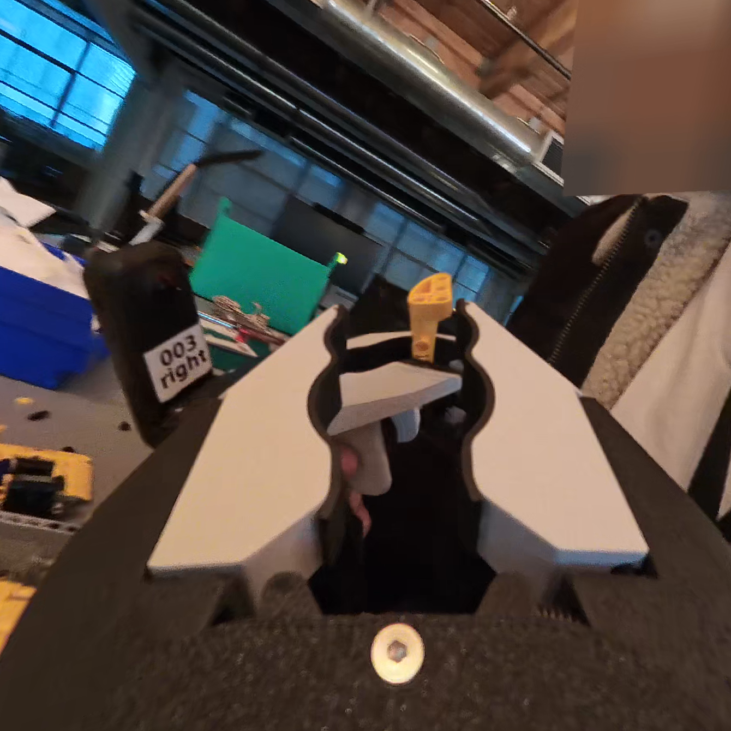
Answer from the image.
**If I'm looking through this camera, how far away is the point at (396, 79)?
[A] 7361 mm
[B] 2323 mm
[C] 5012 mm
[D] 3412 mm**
D

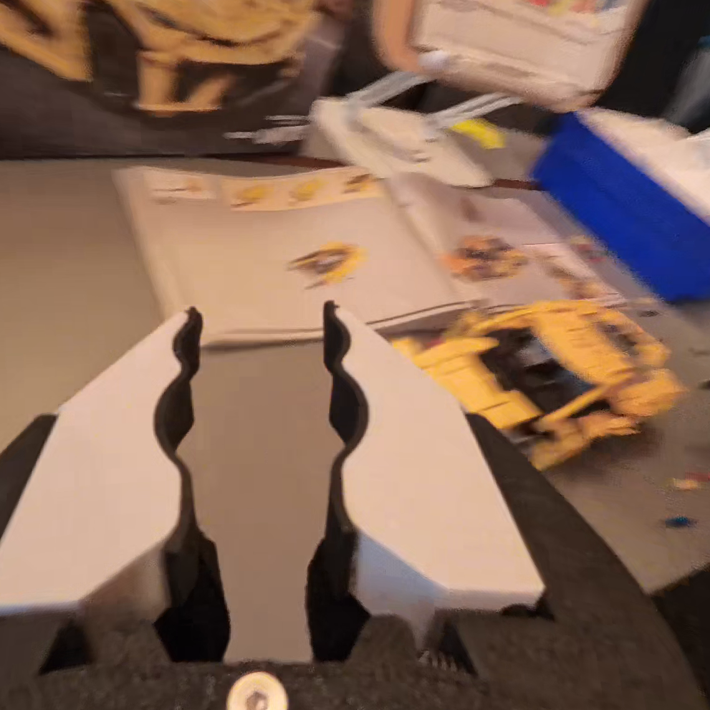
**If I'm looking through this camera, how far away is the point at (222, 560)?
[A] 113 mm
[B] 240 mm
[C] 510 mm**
B

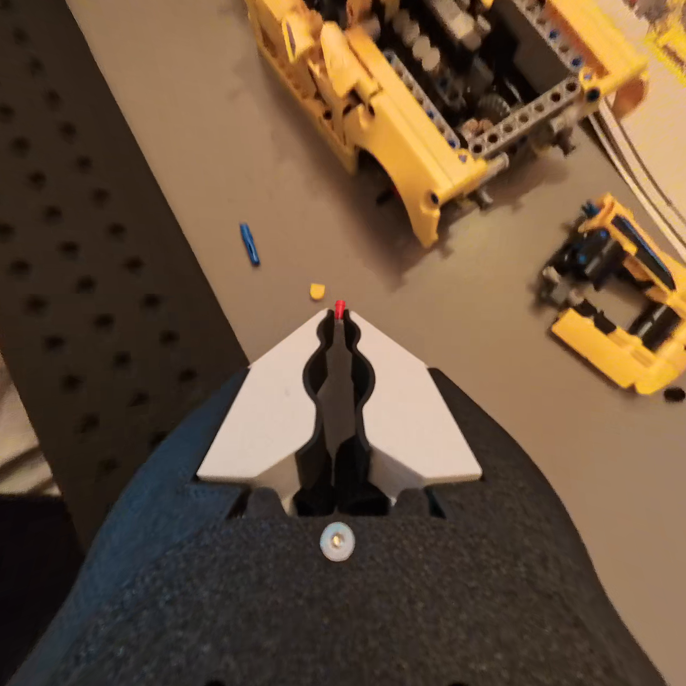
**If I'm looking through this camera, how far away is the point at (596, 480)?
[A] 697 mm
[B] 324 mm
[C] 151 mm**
C

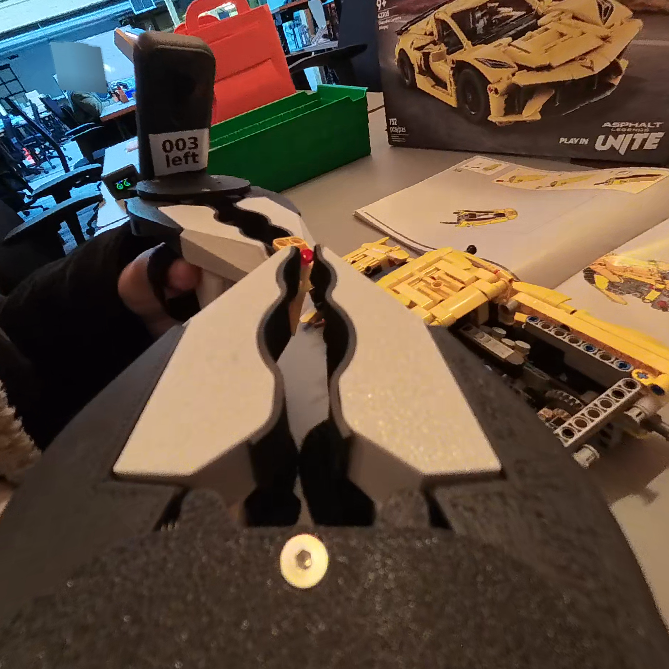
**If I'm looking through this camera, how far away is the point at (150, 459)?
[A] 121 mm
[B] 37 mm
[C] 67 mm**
C

